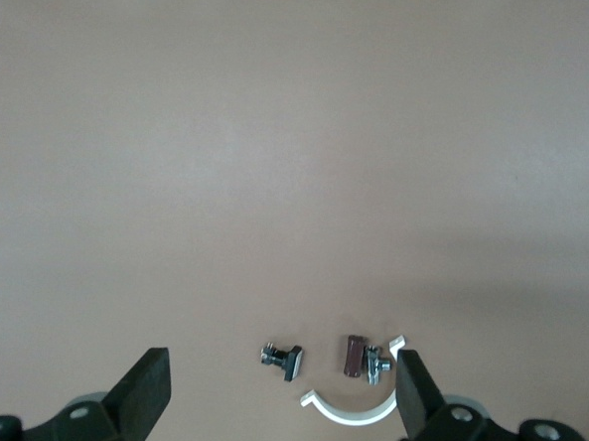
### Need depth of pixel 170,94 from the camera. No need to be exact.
Approx. 644 millimeters

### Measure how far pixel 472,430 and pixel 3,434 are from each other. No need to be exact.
Approx. 117 millimeters

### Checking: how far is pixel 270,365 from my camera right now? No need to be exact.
Approx. 650 millimeters

